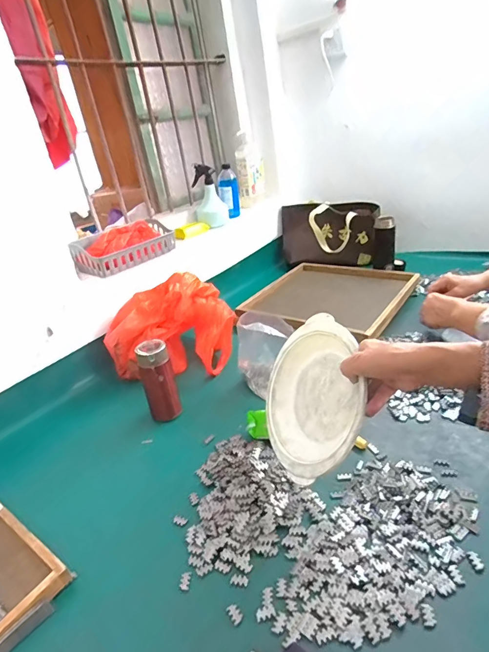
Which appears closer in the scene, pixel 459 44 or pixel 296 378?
pixel 296 378

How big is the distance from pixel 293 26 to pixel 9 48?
0.957 meters

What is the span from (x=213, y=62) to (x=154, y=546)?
1.393 meters

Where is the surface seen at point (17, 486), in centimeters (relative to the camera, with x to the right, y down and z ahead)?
(-38.1, 26.9, 65.5)

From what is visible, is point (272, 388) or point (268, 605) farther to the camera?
point (272, 388)

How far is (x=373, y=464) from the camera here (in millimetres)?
620

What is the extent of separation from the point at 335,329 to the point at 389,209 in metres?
1.361

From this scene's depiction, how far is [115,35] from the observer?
108.9 cm

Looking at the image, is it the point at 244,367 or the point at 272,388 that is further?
the point at 244,367

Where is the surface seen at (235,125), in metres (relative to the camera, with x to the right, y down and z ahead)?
(-0.030, -0.708, 1.381)

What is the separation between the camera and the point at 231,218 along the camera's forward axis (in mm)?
1290

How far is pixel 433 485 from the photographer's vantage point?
22.56 inches

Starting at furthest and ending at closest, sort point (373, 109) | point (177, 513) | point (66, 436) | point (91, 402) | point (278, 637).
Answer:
point (373, 109) > point (91, 402) > point (66, 436) > point (177, 513) > point (278, 637)

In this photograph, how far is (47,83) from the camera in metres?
0.961

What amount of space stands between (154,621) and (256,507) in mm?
183

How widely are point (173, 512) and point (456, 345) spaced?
46.3 cm

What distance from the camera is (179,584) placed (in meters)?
0.498

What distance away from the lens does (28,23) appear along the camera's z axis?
0.897 meters

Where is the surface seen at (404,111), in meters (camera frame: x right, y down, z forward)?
(0.506, -0.677, 1.234)

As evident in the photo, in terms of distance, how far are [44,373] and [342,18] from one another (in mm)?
1240

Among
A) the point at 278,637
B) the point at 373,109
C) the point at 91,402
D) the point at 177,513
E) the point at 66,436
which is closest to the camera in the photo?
the point at 278,637

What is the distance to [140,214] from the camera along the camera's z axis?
1.295 m

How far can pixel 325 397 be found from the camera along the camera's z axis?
1.898 feet
